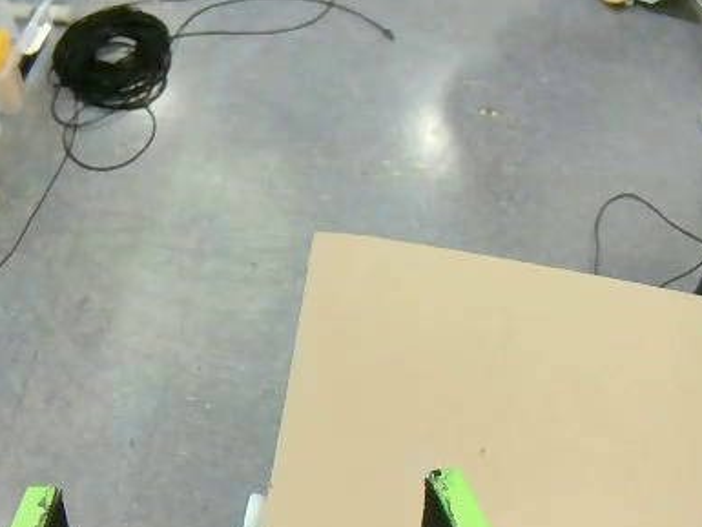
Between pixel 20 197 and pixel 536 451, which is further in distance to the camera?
pixel 20 197

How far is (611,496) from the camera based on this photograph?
0.412 metres

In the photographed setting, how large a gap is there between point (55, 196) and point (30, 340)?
0.415m

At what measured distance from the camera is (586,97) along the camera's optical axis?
196.2cm

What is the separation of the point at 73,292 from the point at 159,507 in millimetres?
563

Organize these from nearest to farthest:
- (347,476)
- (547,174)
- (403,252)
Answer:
(347,476) < (403,252) < (547,174)

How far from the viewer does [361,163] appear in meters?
1.734

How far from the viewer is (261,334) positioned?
149.2 centimetres

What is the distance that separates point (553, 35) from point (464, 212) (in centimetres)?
87.5

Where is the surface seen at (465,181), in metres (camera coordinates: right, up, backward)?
(0.307, 0.216, -1.729)

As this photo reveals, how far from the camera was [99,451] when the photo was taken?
1.313 metres

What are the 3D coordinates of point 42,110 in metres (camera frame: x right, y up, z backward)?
(-0.895, 0.465, -1.768)

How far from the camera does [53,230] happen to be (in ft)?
5.136

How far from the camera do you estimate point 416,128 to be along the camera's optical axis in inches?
71.46

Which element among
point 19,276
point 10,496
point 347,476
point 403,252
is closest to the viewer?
point 347,476

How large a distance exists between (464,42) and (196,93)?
86.5cm

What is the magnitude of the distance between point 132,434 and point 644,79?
1.919 metres

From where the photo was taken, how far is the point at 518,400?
44.3 centimetres

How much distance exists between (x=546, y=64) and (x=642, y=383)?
177.6cm

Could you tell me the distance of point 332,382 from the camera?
44.0 cm

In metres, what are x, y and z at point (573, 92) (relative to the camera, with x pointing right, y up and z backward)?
(0.709, 0.534, -1.964)

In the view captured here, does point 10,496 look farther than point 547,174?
No

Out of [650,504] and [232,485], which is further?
[232,485]
